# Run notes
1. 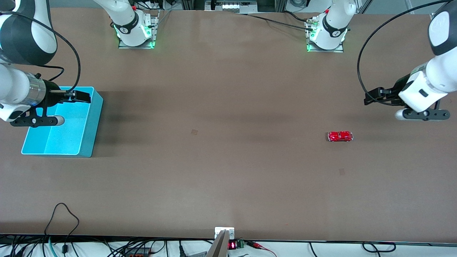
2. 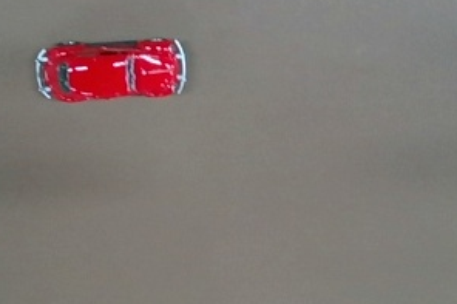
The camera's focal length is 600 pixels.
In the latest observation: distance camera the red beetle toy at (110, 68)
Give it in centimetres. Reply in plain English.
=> The camera is 46.1 centimeters from the red beetle toy at (110, 68).
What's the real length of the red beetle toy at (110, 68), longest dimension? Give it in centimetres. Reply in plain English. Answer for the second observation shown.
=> Roughly 12.1 centimeters at its longest.
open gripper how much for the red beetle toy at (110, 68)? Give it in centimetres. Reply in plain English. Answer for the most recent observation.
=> roughly 4.2 centimeters
